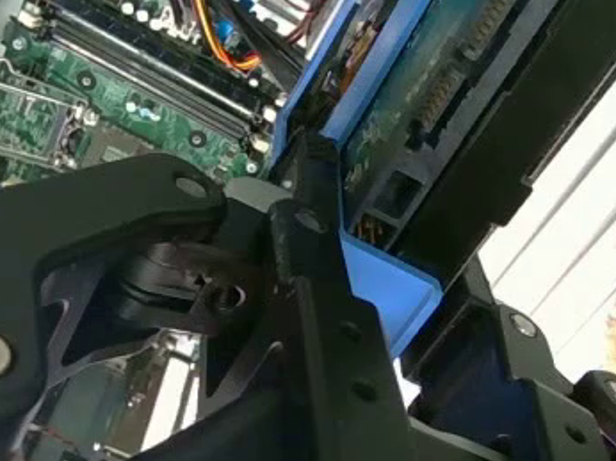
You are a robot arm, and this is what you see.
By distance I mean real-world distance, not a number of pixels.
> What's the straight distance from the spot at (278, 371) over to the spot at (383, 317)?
42 mm
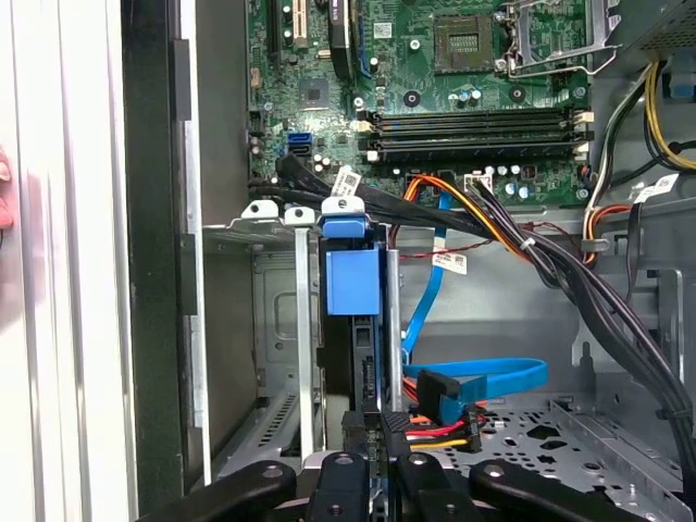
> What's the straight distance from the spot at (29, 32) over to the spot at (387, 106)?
302 mm
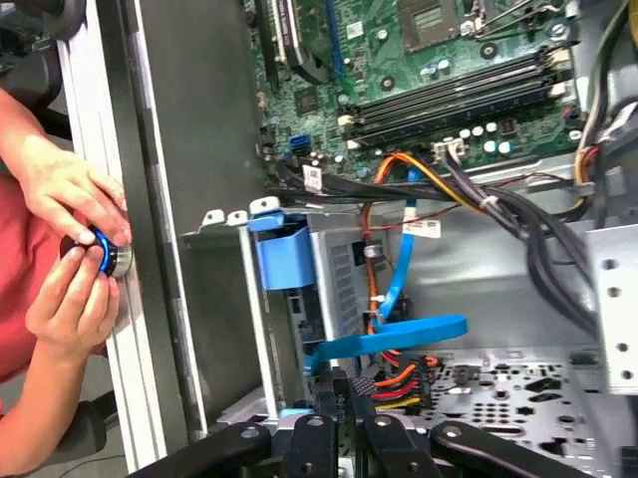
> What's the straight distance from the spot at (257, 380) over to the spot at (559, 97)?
293 mm
